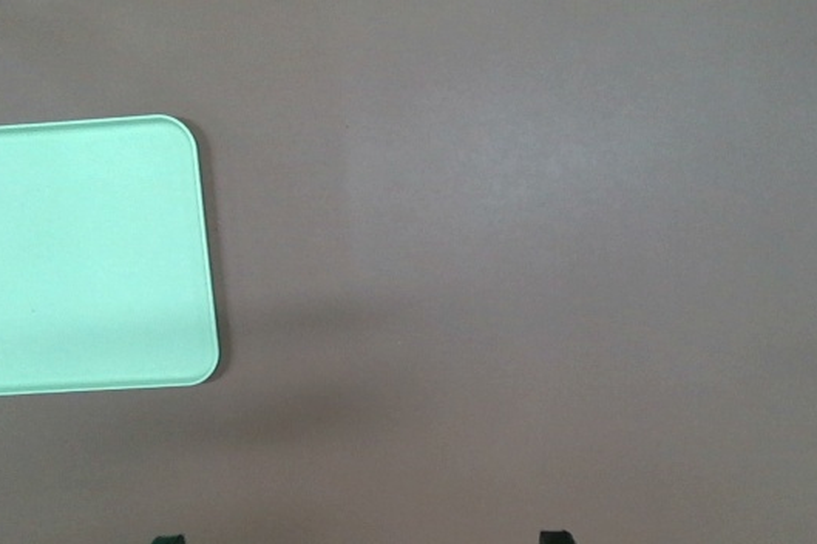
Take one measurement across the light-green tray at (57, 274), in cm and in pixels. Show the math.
Real span ~ 26.8 cm
Opposite edges: (49, 123), (63, 390)
Span in the image = sqrt((63 - 49)**2 + (390 - 123)**2) = 267 px
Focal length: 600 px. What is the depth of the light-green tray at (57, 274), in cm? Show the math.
Distance from the camera = focal length * real span / span in the image = 600 * 26.8 / 267 = 60.2 cm
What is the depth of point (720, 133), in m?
0.561
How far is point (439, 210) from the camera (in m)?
0.581
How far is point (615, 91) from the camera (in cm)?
55.8
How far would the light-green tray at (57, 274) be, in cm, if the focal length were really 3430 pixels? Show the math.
Distance from the camera = focal length * real span / span in the image = 3430 * 26.8 / 267 = 344.3 cm
